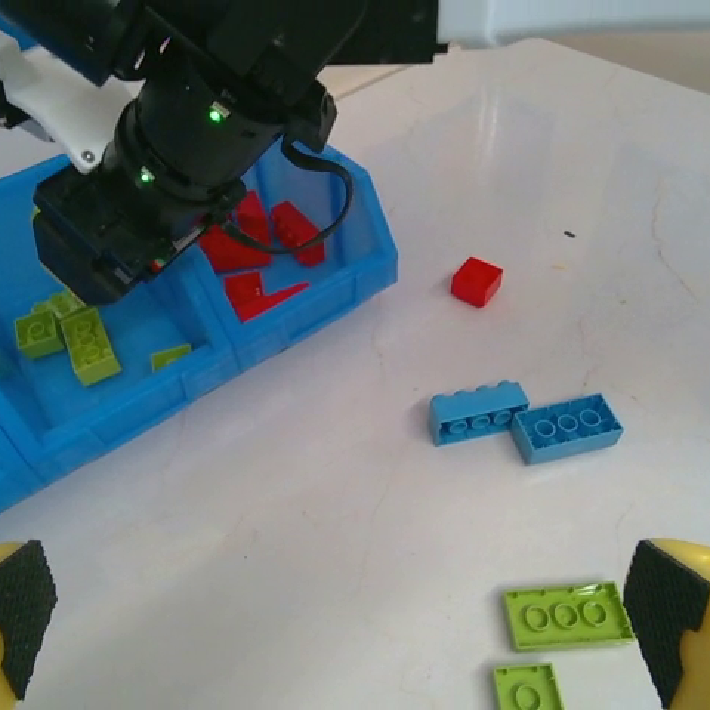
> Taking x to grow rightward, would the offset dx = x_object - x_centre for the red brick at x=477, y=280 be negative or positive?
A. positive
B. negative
A
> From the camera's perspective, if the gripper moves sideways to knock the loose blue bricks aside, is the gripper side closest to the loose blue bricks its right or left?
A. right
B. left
A
